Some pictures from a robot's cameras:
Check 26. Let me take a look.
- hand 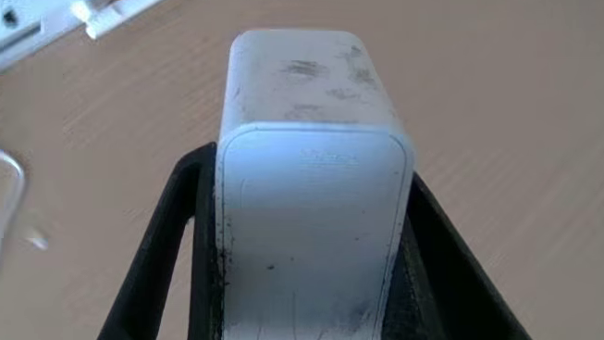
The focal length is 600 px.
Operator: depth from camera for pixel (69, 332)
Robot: Around 0.365 m
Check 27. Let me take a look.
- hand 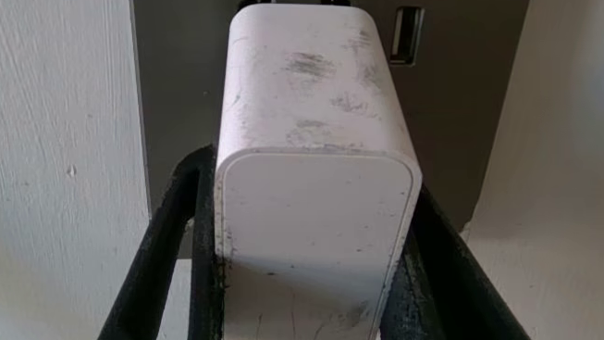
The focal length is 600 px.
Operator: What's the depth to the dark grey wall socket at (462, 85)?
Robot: Around 0.148 m
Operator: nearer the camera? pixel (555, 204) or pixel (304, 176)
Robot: Pixel (304, 176)
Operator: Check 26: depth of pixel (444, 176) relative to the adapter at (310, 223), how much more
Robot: Around 0.382 m
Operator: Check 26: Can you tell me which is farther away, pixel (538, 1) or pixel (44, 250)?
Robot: Pixel (538, 1)
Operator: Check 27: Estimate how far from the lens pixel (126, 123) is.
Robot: Around 0.150 m
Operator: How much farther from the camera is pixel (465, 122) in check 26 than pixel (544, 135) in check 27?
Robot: 0.345 m
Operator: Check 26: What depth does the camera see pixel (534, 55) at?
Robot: Around 0.555 m
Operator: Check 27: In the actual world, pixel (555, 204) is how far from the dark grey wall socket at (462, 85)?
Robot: Around 0.051 m
